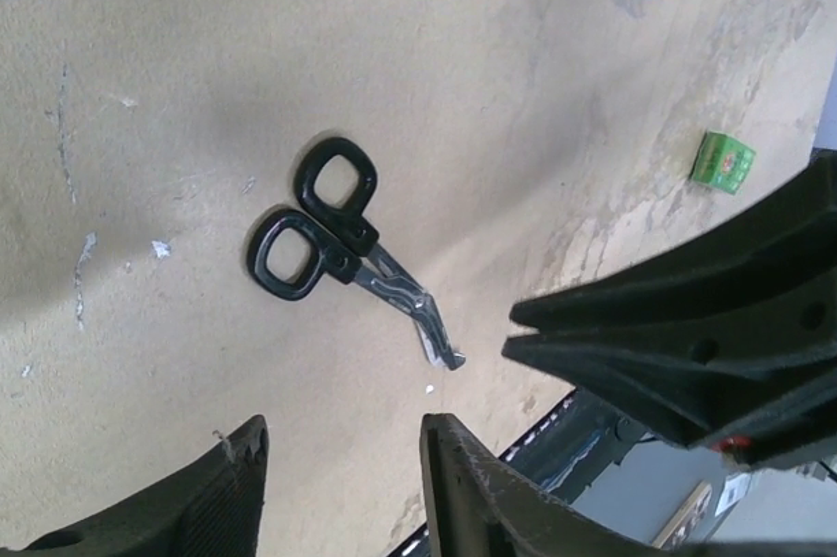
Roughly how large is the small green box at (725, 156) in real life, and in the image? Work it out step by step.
Real span: about 3.5 cm
Edges: (714, 188), (732, 138)
Apparent span = sqrt((732 - 714)^2 + (188 - 138)^2) = 53 px
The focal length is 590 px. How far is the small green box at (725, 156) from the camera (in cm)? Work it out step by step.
Distance from the camera = focal length * real span / apparent span = 590 * 3.5 / 53 = 39.0 cm
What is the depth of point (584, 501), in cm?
50.2
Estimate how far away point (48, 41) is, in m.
0.148
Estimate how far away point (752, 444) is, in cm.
20.3
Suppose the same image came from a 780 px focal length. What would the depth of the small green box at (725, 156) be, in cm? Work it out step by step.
Distance from the camera = focal length * real span / apparent span = 780 * 3.5 / 53 = 51.5 cm
